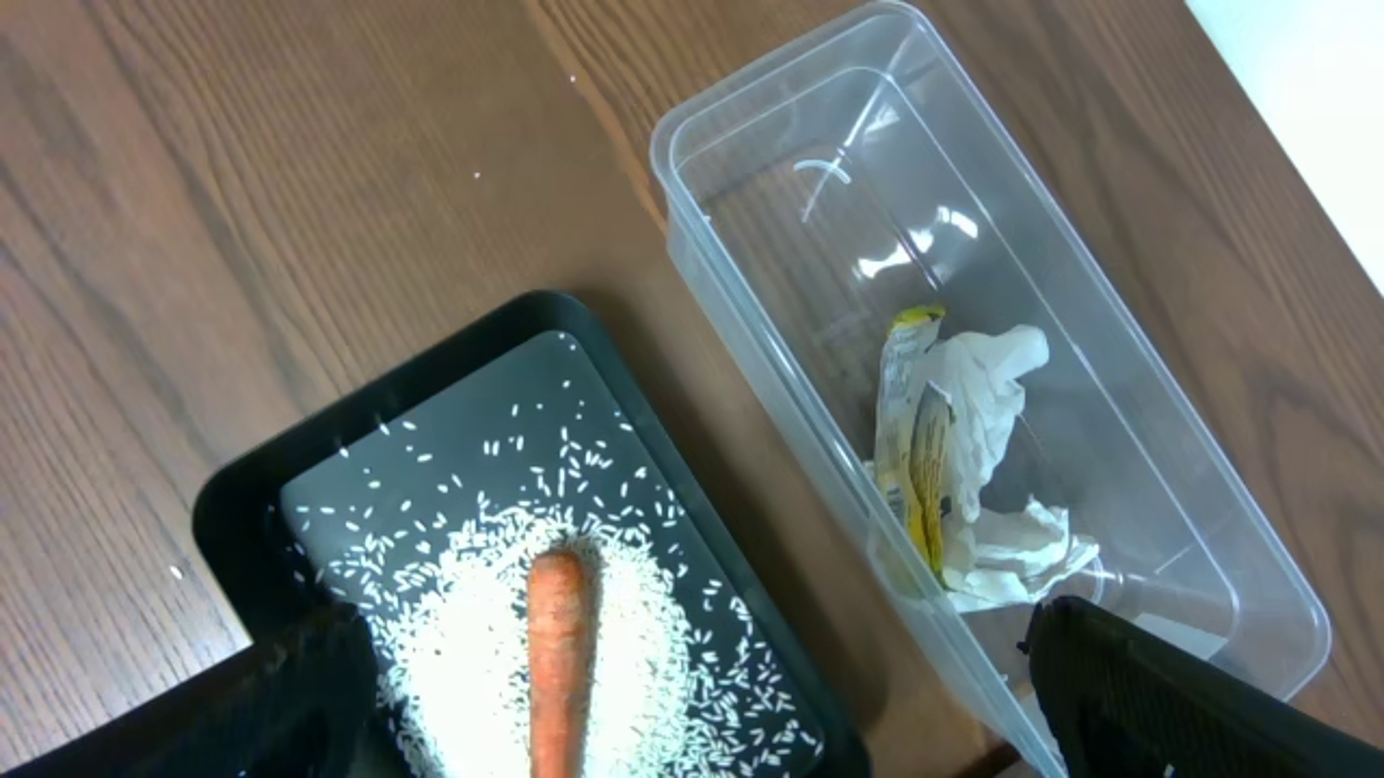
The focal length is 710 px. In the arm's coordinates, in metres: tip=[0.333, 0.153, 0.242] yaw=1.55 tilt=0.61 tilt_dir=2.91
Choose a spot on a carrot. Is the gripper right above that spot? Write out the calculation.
Carrot: pixel (559, 619)
Spot straight below the gripper: (617, 531)
Gap right in the image ≈ -0.026 m
Gap up in the image ≈ -0.038 m
Image right, in the arm's axes = (cos(yaw), sin(yaw)) = (cos(1.55), sin(1.55)) = (0.021, 1.000)
Image up, in the arm's axes = (-sin(yaw), cos(yaw)) = (-1.000, 0.021)
Move = gap right · image right + gap up · image up = -0.026 · (0.021, 1.000) + (-0.038) · (-1.000, 0.021) = (0.037, -0.027) m
Goal = tip + move = (0.333, 0.153) + (0.037, -0.027) = (0.370, 0.126) m
Distance to move = √(0.037² + (-0.027)²) = 0.046 m
Lined up (within 0.02 m)? 0.046 ≥ 0.02, so no
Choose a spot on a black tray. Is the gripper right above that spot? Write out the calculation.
Black tray: pixel (262, 547)
Spot straight below the gripper: (617, 531)
Gap right in the image ≈ -0.162 m
Gap up in the image ≈ -0.008 m
Image right, in the arm's axes = (cos(yaw), sin(yaw)) = (cos(1.55), sin(1.55)) = (0.021, 1.000)
Image up, in the arm's axes = (-sin(yaw), cos(yaw)) = (-1.000, 0.021)
Move = gap right · image right + gap up · image up = -0.162 · (0.021, 1.000) + (-0.008) · (-1.000, 0.021) = (0.005, -0.162) m
Goal = tip + move = (0.333, 0.153) + (0.005, -0.162) = (0.338, -0.009) m
Distance to move = √(0.005² + (-0.162)²) = 0.162 m
Lined up (within 0.02 m)? 0.162 ≥ 0.02, so no
